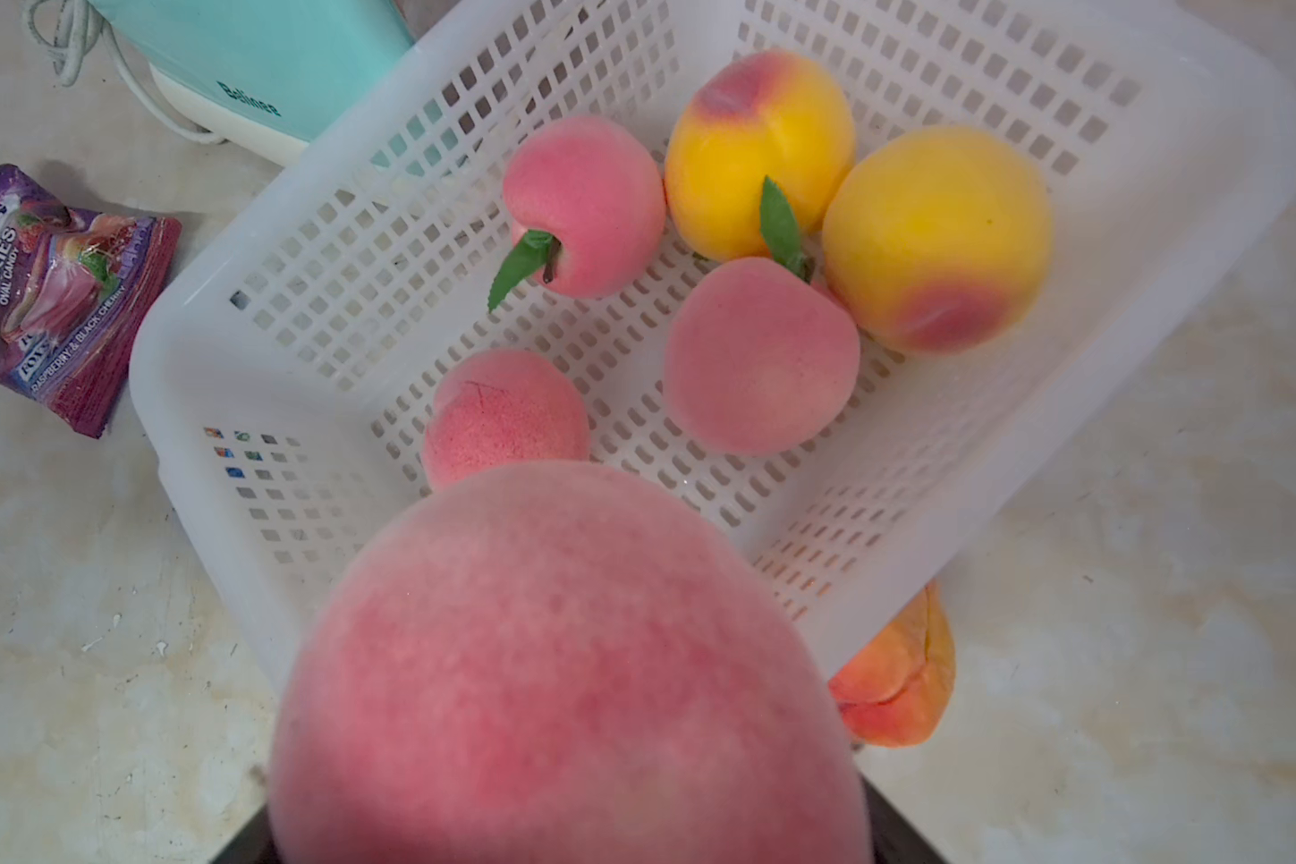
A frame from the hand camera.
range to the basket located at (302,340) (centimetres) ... 29.2
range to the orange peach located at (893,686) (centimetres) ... 20.5
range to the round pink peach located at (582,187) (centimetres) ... 25.6
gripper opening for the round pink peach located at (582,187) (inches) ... 2.2
